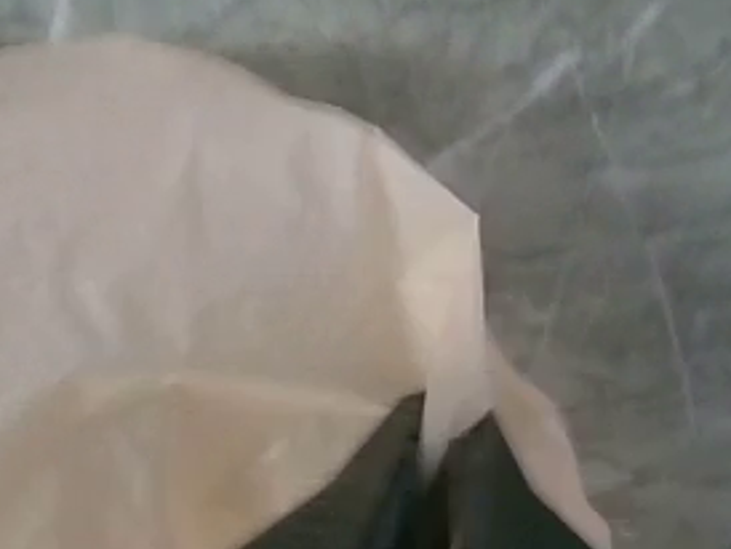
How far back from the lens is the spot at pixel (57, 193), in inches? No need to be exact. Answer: About 7in
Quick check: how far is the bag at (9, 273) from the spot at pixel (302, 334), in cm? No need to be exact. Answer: About 6cm
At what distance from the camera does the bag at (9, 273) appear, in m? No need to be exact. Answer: About 0.20m
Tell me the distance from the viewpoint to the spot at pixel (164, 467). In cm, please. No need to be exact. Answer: About 20cm
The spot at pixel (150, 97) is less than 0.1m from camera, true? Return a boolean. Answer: False
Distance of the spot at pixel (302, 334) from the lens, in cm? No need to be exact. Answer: About 18cm
